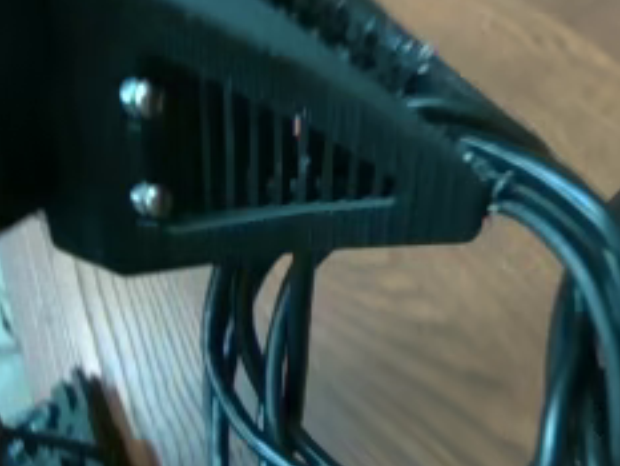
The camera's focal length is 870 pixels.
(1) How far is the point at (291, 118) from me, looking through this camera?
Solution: 157 mm
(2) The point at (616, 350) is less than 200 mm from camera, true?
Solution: Yes
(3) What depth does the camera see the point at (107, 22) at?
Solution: 153 mm
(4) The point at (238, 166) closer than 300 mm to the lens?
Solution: Yes
